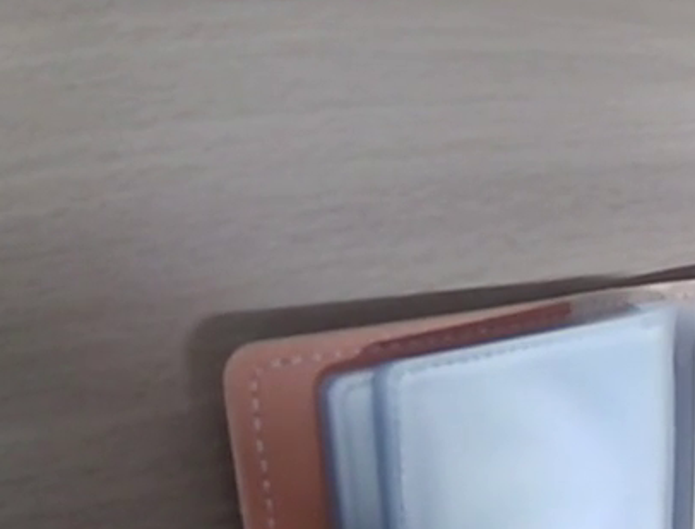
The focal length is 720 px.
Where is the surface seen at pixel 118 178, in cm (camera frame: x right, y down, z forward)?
(-3.1, -1.2, 9.4)

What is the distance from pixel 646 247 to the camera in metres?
0.130

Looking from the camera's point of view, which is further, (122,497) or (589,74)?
(589,74)

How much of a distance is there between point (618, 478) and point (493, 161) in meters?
0.060

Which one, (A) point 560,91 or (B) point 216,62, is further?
(A) point 560,91

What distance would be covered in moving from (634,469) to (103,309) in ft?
0.307

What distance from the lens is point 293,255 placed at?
10.4cm

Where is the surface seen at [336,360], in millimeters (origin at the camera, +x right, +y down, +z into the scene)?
(-2, 13, 102)

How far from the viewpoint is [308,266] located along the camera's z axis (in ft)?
0.343

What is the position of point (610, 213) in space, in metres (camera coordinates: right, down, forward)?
(0.048, -0.010, 0.126)

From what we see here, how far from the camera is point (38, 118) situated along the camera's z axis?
0.089 m

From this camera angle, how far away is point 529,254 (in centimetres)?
11.9

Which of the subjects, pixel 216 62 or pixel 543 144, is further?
pixel 543 144

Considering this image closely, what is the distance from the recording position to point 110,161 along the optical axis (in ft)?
0.307

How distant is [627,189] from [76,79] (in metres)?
0.098

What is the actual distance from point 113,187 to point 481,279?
6.0 cm

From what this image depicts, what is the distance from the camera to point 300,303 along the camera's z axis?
10.4cm

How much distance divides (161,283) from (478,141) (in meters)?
0.055

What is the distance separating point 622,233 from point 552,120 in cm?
2.6

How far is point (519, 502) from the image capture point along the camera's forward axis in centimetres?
10.8

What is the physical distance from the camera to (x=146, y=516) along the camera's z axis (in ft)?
0.311
